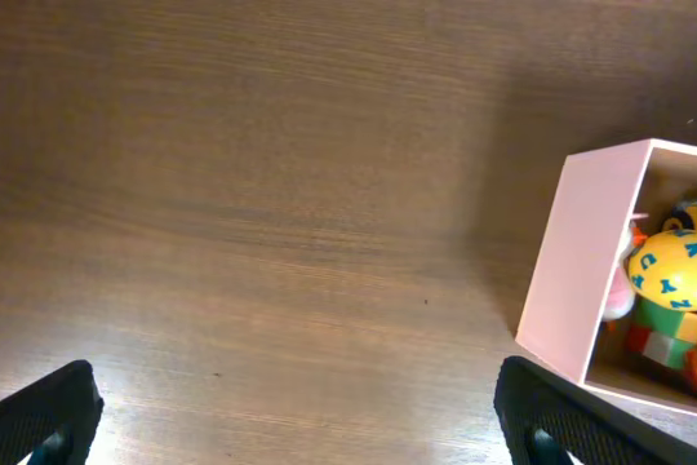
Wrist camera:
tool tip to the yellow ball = 36 cm
